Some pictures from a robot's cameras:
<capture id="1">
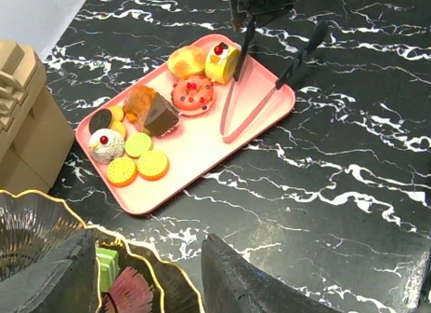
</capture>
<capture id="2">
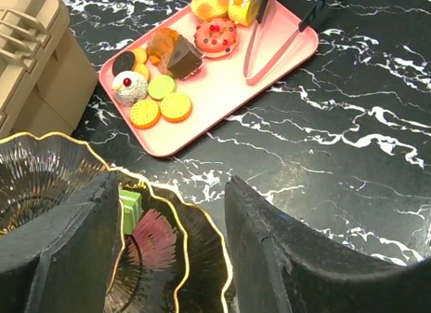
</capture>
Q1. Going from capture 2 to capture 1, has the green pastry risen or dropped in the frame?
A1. Dropped

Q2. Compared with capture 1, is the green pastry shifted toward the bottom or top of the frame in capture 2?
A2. Top

